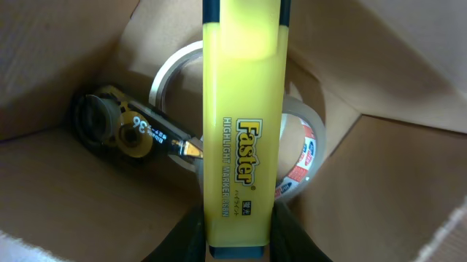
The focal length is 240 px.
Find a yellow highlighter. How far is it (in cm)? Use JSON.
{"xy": [245, 24], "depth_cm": 6.6}
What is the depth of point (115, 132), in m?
0.145
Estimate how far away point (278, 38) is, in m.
0.069
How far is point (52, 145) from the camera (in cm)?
13.6
